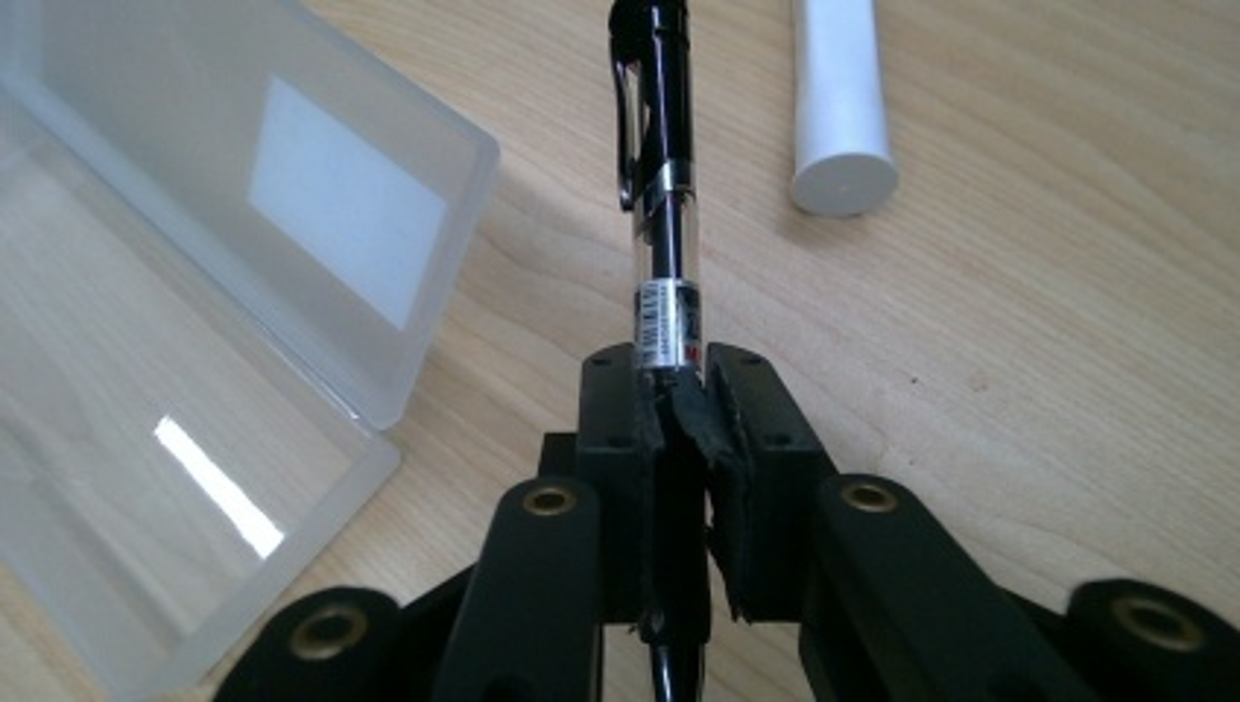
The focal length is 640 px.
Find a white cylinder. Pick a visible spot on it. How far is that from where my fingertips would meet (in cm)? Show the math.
Where the fingertips would meet: pixel (669, 387), depth ≈ 11.2 cm
White cylinder: pixel (846, 176), depth ≈ 16.5 cm
Ahead = object depth - fingertip depth = 16.5 - 11.2 = 5.3 cm
Right of the fingertips ≈ 5.0 cm
Down from the fingertips ≈ -5.2 cm
Straight-line distance = √(ahead² + right² + down²) = √(5.3² + 5.0² + (-5.2)²) = 9.0 cm
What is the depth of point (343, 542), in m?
0.155
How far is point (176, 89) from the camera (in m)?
0.157
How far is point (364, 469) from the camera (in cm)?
16.1
